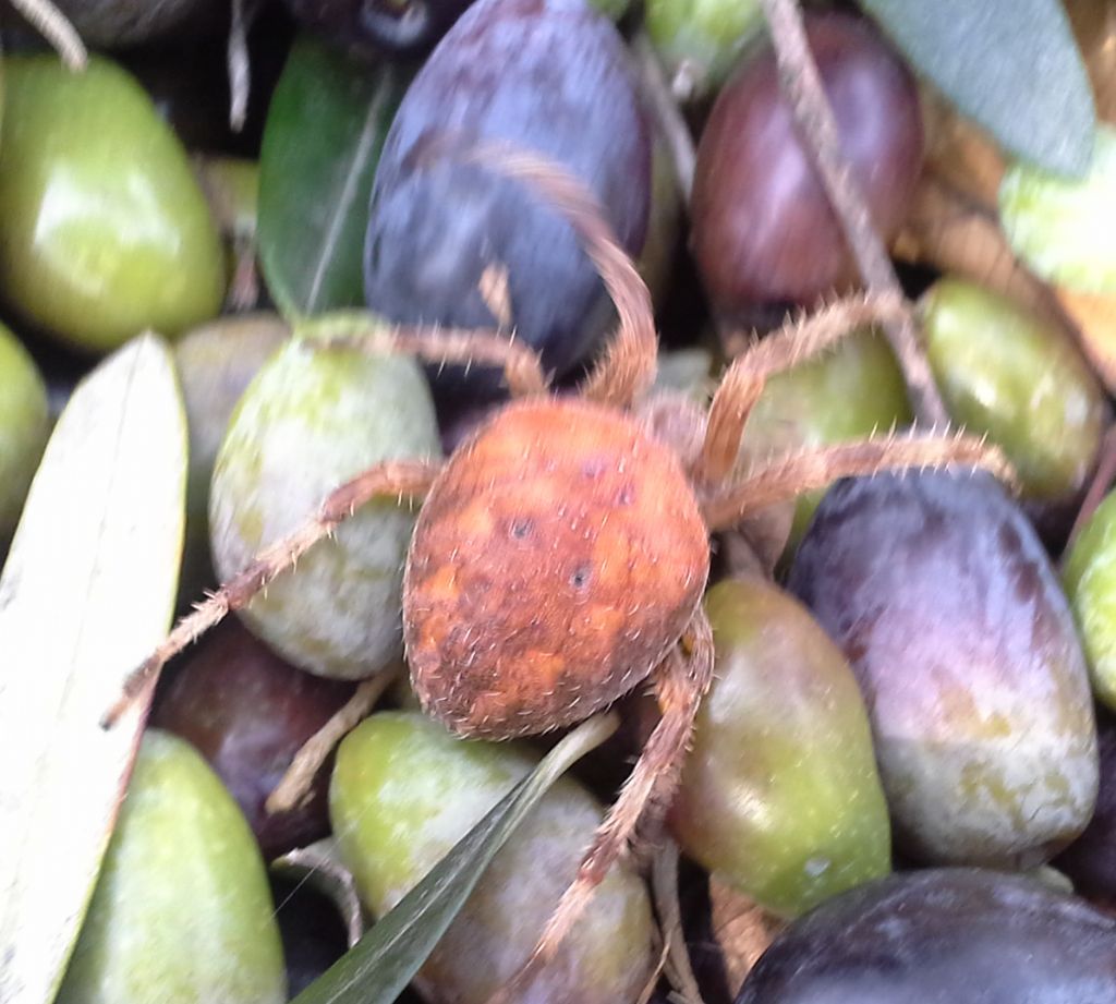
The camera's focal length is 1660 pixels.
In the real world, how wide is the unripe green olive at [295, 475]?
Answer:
0.9 cm
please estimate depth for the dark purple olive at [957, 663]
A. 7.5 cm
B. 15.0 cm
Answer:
A
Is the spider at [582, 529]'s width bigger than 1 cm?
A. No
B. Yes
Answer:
B
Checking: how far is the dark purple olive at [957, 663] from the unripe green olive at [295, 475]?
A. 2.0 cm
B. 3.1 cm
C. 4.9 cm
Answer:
B
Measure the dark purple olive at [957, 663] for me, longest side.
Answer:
1.9 cm
